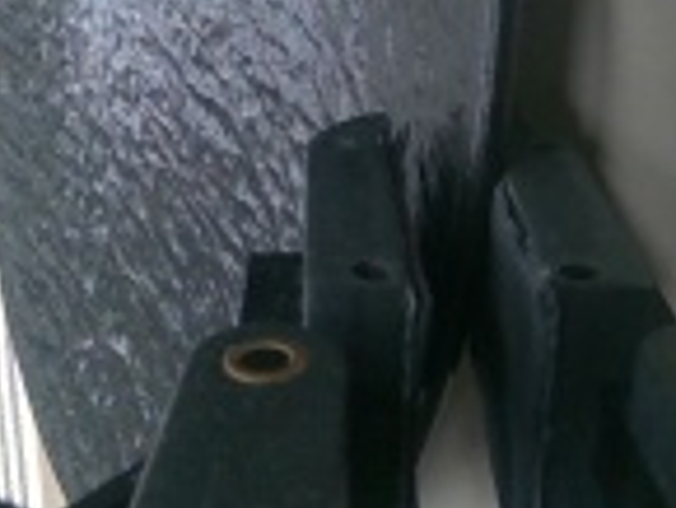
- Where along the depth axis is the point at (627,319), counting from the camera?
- 75 millimeters
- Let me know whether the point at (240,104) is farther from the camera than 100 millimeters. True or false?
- true
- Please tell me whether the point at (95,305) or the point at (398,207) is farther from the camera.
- the point at (95,305)
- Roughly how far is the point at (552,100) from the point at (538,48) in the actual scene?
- 6 millimeters
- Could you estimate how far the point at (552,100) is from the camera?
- 98 millimeters
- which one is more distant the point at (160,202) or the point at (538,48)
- the point at (160,202)
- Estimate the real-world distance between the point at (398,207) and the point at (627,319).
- 25 millimeters
